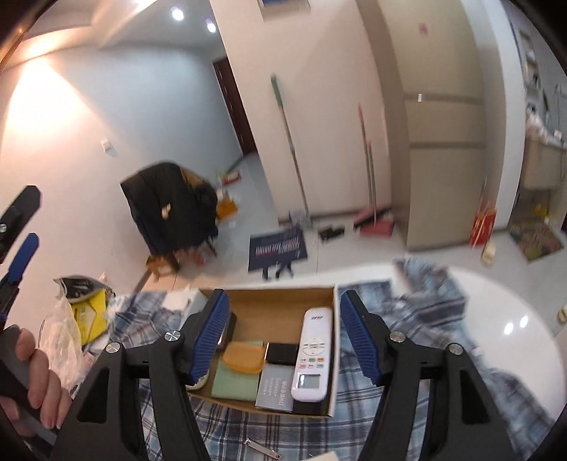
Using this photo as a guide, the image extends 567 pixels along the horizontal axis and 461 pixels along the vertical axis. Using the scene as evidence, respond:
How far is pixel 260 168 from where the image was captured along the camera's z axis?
10.798 feet

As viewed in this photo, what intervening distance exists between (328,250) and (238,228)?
3.062 feet

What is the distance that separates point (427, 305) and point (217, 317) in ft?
0.931

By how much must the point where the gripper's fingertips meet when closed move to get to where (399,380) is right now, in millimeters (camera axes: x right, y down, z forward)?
(38, 11, -76)

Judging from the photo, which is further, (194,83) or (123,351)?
(194,83)

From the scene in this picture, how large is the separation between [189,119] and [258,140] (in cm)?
185.9

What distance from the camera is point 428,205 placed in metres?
1.026

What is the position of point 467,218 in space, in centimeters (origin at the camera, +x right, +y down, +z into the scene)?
(117.5, -11.4, 100.9)

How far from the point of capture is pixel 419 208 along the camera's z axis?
1.058m

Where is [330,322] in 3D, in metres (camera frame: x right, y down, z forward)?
(0.065, 0.116, 0.274)

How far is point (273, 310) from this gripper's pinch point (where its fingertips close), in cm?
22.2

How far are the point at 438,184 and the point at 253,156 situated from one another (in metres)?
3.643

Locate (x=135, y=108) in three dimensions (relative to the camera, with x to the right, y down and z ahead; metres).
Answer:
(-1.562, -1.367, 1.621)

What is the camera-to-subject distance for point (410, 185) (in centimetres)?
100.4

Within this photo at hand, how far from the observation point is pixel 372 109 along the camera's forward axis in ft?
3.835

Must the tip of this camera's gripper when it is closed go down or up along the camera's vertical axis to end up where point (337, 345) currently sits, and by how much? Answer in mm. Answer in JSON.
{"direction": "down", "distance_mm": 92}

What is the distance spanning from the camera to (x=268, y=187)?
102.88 inches

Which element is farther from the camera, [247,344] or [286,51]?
[286,51]

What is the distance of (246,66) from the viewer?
43.87 inches

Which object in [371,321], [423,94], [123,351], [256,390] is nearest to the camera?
[123,351]

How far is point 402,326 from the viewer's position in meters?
0.238

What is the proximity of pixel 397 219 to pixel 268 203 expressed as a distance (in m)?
1.318

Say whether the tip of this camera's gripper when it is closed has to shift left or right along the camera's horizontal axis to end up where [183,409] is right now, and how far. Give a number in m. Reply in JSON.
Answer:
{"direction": "left", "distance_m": 0.031}

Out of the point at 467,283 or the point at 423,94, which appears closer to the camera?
the point at 467,283

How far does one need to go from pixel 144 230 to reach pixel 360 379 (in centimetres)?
156.5

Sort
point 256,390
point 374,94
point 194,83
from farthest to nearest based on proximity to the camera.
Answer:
point 194,83, point 374,94, point 256,390

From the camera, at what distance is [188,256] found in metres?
1.868
